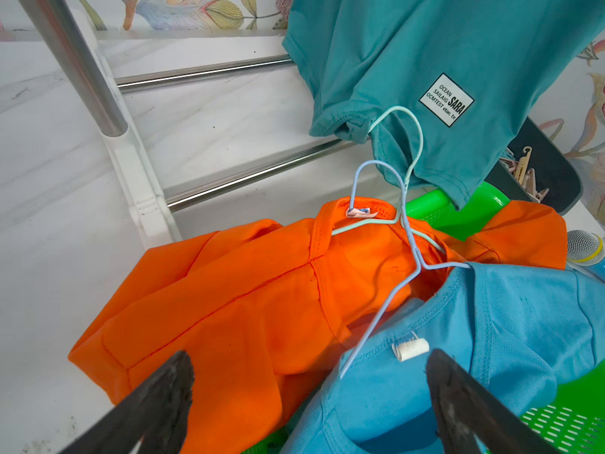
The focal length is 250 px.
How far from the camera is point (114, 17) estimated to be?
0.377 m

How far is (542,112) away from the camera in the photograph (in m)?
0.570

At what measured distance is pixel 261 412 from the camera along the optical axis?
0.491ft

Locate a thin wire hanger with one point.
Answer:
(385, 305)

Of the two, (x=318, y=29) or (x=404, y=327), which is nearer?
(x=404, y=327)

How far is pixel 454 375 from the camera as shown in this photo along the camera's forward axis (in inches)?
3.09

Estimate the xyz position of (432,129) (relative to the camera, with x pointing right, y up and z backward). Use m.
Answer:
(0.151, 0.106, -0.289)

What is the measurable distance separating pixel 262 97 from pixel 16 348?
36.9 centimetres

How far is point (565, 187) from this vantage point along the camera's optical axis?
0.417m

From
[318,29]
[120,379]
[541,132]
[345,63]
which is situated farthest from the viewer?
[541,132]

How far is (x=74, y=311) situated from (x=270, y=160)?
24.9cm

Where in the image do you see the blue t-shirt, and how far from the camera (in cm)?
(500, 314), 22.8 cm

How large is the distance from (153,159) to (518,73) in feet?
1.301

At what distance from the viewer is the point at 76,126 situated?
297mm

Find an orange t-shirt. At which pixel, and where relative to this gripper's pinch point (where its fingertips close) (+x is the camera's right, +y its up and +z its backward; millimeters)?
(245,295), offset (-38, 10, -60)

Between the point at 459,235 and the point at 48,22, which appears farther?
the point at 459,235

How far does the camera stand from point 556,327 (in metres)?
0.234

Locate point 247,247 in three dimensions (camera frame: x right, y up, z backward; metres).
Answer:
(-0.036, -0.012, -0.169)

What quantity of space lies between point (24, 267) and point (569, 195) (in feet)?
2.351

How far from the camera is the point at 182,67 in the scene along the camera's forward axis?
0.371 meters
